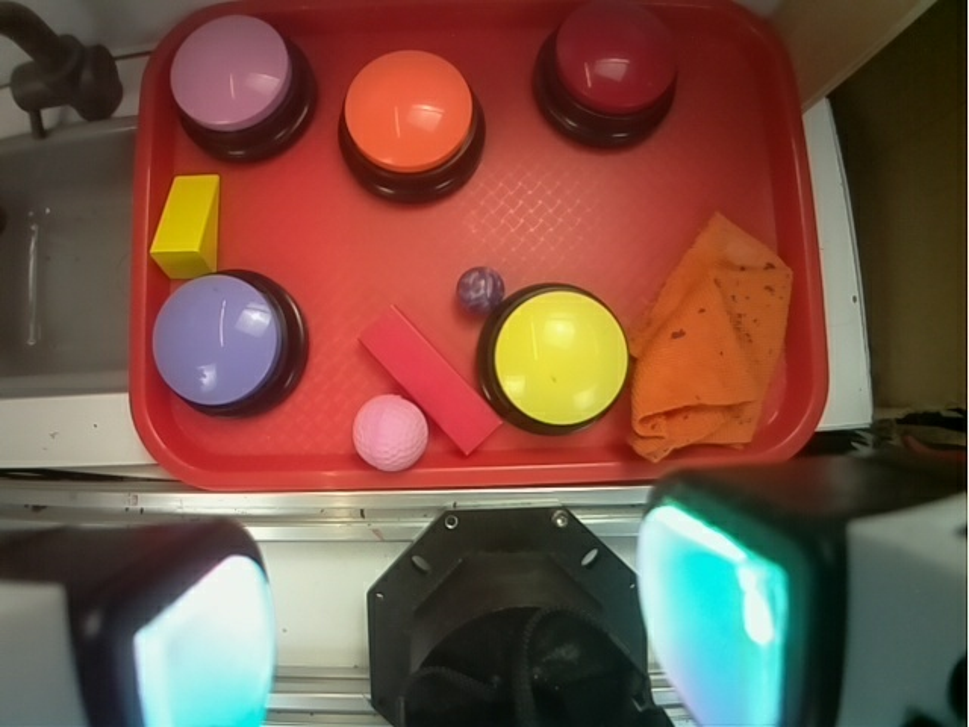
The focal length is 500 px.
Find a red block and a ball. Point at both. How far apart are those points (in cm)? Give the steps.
Red block: pixel (429, 377), depth: about 28.1 cm
Ball: pixel (479, 288), depth: about 27.8 cm
Offset in the image plane: about 5.7 cm
Depth offset = 28.1 - 27.8 = 0.3 cm
Total distance = sqrt(offset in the image plane^2 + depth offset^2) = sqrt(5.7^2 + 0.3^2) = 5.7 cm
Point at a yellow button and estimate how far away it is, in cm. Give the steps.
Position in the image: (559, 355)
Opposite edges: (499, 306), (606, 413)
Size in pixels = sqrt((606 - 499)^2 + (413 - 306)^2) = 151 px
Physical size: about 8.0 cm
Distance = focal length * physical size / size in pixels = 500 * 8.0 / 151 = 26.5 cm
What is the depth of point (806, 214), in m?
0.28
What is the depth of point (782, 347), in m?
0.28
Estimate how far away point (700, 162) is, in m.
0.30
